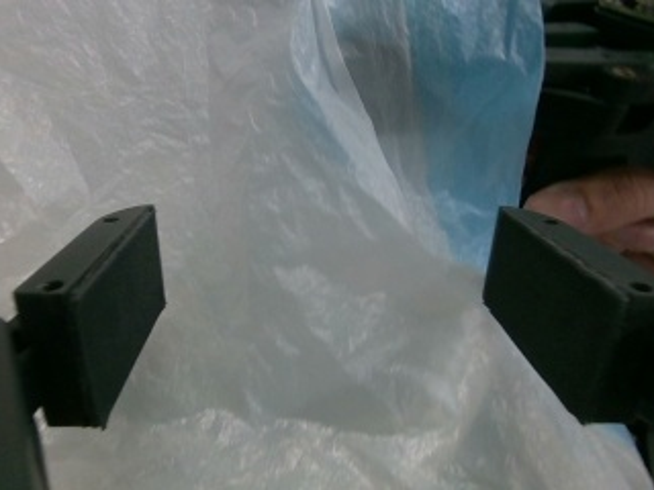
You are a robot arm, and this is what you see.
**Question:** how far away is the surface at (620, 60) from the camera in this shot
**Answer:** The surface at (620, 60) sits about 11.6 centimeters away.

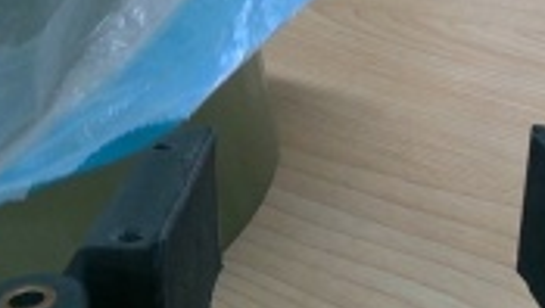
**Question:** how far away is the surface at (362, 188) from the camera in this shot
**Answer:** The surface at (362, 188) sits about 24.0 centimeters away.

